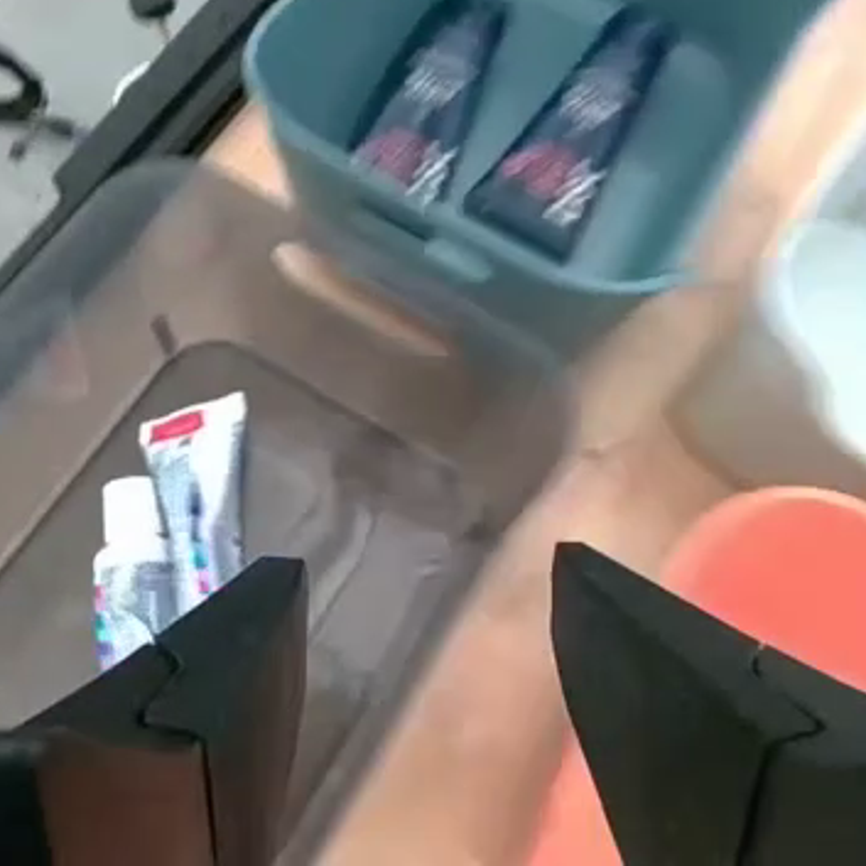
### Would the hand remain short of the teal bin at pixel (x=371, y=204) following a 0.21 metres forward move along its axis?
Nope

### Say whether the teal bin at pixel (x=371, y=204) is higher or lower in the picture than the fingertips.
Higher

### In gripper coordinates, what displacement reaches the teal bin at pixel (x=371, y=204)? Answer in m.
left 0.005 / up 0.039 / forward 0.131

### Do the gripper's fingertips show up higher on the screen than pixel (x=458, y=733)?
Yep

